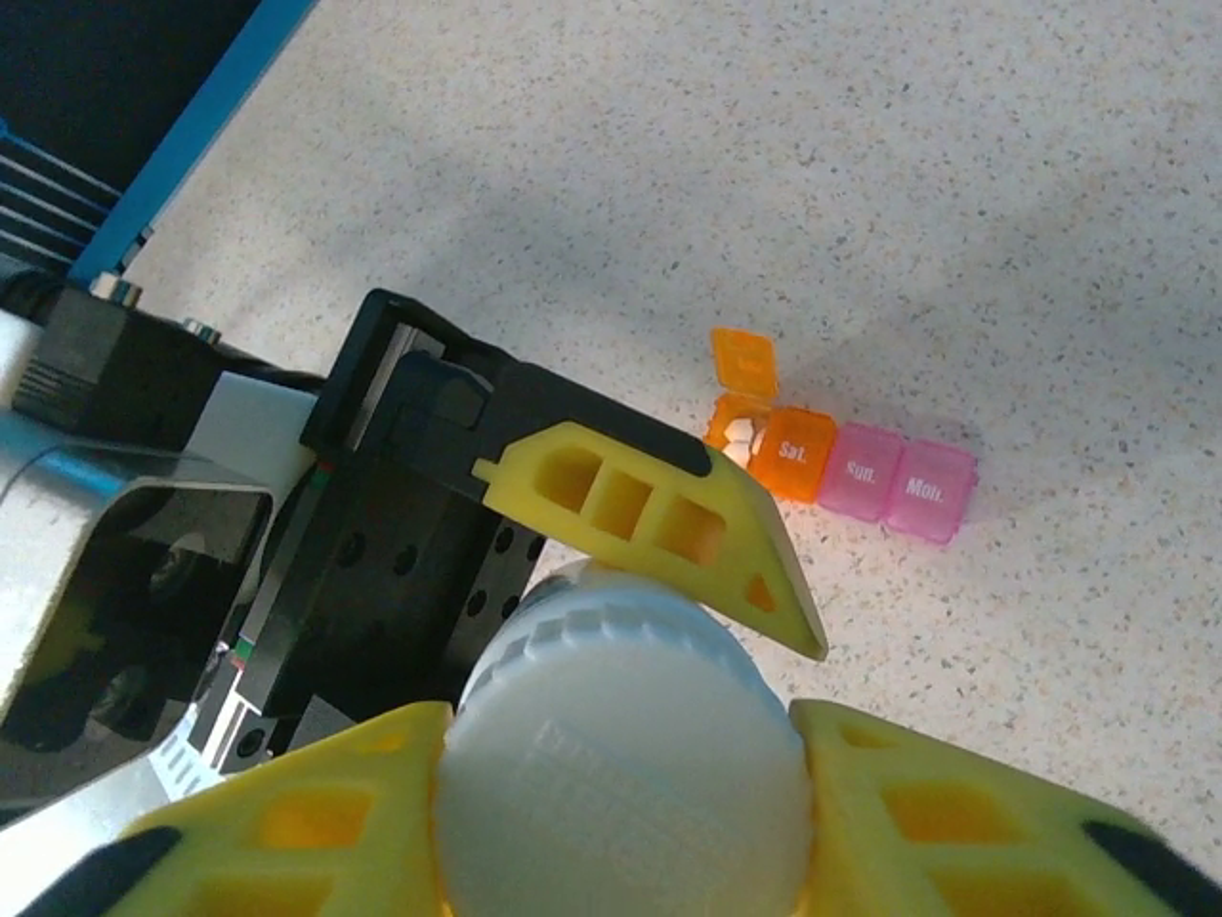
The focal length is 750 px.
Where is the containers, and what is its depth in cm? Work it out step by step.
Pixel: (841, 465)
Edge pixels: (726, 392), (961, 525)
Apparent size = sqrt((961 - 726)^2 + (525 - 392)^2) = 270 px
True size ≈ 11.6 cm
Depth = focal length * true size / apparent size = 750 * 11.6 / 270 = 32.2 cm
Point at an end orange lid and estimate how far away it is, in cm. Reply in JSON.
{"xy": [745, 360], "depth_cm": 32.4}
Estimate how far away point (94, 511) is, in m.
0.075
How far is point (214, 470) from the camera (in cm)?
10.2
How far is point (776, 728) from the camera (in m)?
0.076
